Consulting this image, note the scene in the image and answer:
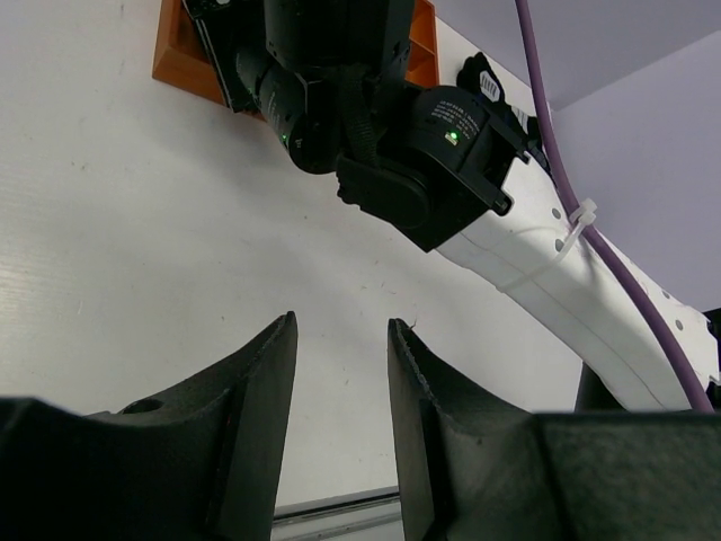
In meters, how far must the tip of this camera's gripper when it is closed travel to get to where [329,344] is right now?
0.316

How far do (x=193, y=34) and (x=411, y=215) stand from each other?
0.951 feet

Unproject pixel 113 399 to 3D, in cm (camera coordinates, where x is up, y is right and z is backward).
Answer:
(-9.5, -18.4, -32.8)

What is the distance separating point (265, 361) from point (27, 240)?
12.05 inches

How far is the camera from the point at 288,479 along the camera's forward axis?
39.7 cm

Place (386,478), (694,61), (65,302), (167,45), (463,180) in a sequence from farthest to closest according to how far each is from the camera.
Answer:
(694,61), (386,478), (167,45), (65,302), (463,180)

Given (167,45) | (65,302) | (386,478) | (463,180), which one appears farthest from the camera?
(386,478)

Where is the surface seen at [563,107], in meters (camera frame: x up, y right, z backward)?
(0.362, 0.448, -0.955)

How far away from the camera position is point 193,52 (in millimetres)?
375

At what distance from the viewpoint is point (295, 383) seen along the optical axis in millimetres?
426

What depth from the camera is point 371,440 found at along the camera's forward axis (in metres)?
0.469

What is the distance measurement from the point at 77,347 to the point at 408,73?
0.542 metres

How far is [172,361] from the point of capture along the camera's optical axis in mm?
360

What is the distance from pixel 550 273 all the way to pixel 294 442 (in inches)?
11.27

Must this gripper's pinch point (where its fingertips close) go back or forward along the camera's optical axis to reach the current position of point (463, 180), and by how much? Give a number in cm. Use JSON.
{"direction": "forward", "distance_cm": 6.5}

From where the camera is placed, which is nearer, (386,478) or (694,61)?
(386,478)

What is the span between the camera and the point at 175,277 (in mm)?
374

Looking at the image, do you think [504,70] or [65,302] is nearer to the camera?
[65,302]

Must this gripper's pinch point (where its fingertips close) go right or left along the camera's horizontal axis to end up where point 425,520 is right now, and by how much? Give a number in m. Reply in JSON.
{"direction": "right", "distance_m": 0.017}

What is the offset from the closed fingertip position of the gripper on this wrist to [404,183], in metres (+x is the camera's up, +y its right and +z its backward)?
(0.062, 0.028, -0.066)

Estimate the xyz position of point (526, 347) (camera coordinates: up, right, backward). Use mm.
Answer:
(-117, 263, -690)

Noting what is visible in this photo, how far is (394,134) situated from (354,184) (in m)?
0.033

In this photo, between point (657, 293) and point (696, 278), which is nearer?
point (657, 293)

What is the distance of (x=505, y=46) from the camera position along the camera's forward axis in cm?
79.6

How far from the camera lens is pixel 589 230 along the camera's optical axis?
0.243 meters

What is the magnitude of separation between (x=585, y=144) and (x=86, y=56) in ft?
2.907

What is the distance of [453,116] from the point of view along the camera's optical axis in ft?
0.756
